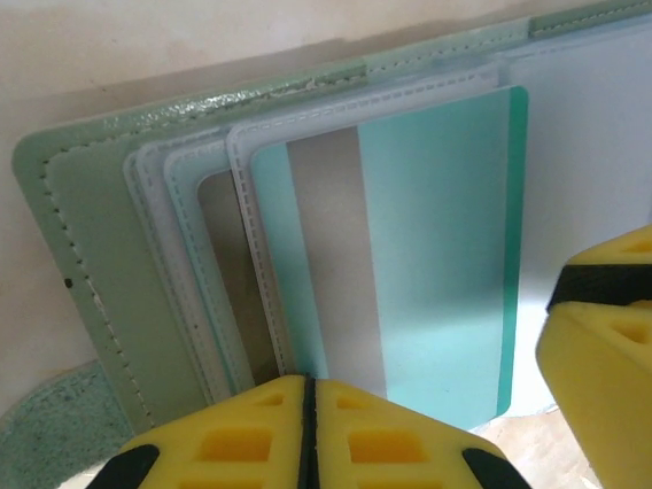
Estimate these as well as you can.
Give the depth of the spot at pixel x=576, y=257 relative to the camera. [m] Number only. 0.095
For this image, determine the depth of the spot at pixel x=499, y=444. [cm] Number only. 15.7
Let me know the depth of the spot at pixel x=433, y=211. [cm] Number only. 9.4
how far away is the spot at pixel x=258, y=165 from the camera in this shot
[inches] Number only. 2.9
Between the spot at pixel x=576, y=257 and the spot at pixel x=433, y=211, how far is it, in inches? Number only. 1.2
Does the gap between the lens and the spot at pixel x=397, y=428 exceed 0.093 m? no
